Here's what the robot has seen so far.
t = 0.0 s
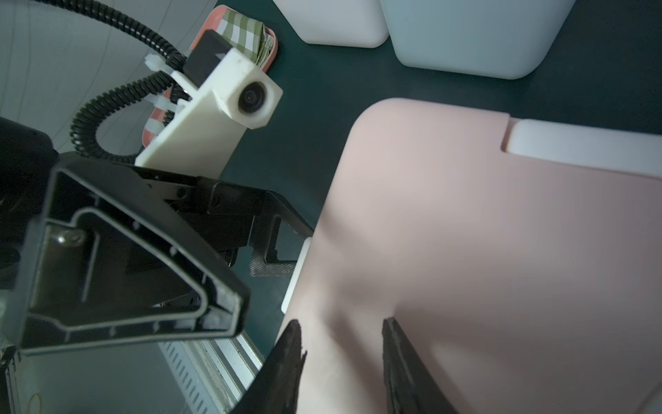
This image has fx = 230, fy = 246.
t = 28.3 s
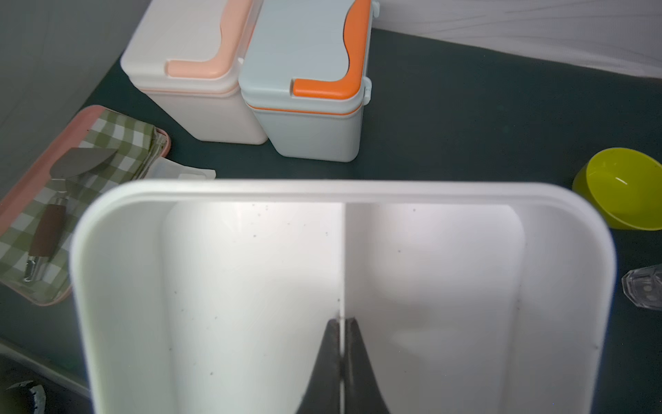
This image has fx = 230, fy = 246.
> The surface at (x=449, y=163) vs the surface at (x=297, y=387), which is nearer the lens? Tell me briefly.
The surface at (x=297, y=387) is the nearer one.
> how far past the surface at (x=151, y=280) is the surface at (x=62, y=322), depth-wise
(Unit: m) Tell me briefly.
0.259 metres farther.
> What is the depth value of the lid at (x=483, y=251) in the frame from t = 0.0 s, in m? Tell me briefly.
0.090 metres.
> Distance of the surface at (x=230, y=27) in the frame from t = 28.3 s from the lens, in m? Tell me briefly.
Maybe 0.306 metres.
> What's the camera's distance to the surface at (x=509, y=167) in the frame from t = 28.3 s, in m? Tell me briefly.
Depth: 0.389 metres.
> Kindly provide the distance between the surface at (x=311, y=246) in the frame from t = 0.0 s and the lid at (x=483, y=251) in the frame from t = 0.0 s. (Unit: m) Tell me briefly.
It's about 0.077 metres.
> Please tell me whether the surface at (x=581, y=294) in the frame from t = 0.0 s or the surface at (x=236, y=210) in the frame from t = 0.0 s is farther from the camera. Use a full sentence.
The surface at (x=236, y=210) in the frame from t = 0.0 s is further.
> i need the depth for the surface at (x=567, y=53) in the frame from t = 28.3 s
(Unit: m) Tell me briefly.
Looks like 0.452 metres.
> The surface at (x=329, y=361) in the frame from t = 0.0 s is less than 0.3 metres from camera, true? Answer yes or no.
yes
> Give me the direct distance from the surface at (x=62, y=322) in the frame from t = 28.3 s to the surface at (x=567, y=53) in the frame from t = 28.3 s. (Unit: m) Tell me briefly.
About 0.980 metres, straight-line.
